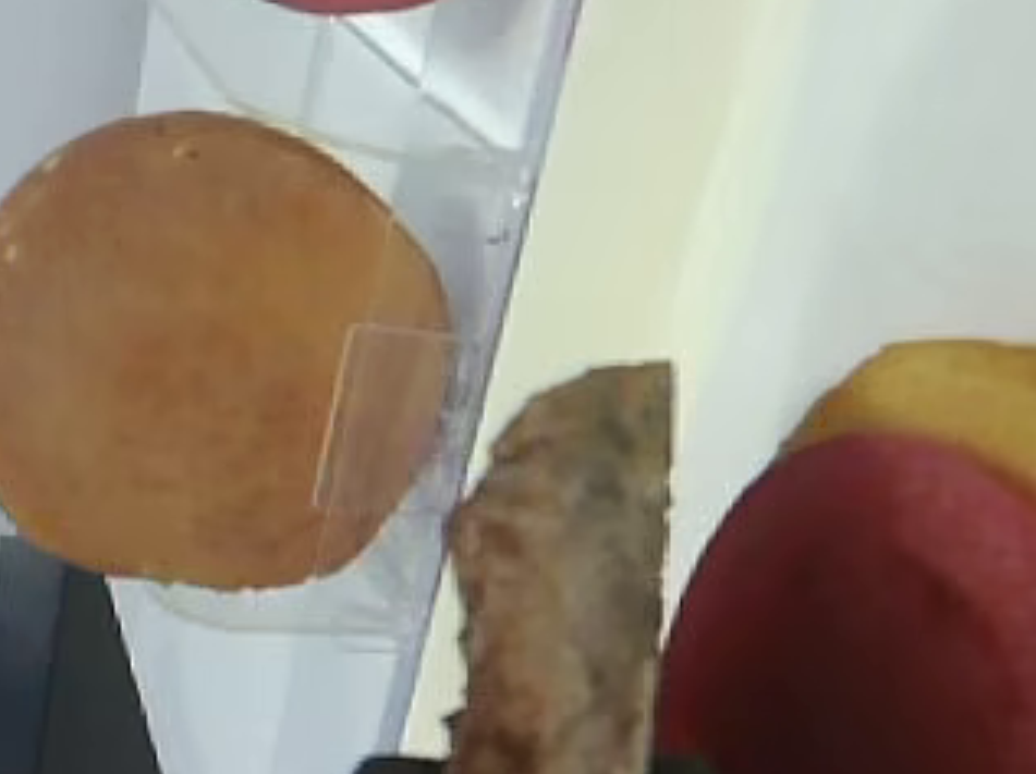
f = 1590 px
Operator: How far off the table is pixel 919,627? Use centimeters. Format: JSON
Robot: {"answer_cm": 2.5}
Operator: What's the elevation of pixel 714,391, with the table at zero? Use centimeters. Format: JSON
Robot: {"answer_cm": 0.0}
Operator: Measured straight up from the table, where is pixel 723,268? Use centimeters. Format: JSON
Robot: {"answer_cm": 0.0}
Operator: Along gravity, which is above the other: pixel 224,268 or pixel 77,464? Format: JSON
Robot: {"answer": "pixel 77,464"}
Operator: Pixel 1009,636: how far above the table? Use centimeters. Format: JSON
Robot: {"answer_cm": 2.5}
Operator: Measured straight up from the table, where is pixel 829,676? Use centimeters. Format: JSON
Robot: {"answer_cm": 2.4}
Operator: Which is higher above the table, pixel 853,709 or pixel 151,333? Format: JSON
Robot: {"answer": "pixel 151,333"}
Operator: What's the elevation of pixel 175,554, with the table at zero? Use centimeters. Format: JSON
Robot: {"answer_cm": 4.9}
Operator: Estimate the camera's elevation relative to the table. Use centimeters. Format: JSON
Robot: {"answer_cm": 12.4}
